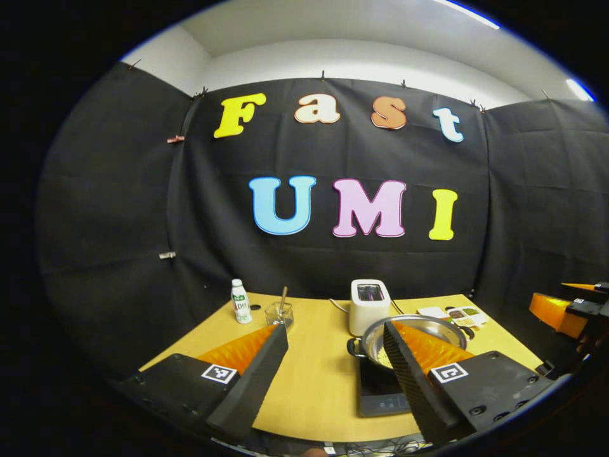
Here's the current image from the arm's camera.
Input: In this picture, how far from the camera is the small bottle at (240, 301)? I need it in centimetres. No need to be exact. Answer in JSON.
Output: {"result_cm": 70}
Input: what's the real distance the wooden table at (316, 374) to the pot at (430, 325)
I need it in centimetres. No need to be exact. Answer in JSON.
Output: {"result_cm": 38}
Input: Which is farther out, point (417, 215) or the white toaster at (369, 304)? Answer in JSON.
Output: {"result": "point (417, 215)"}
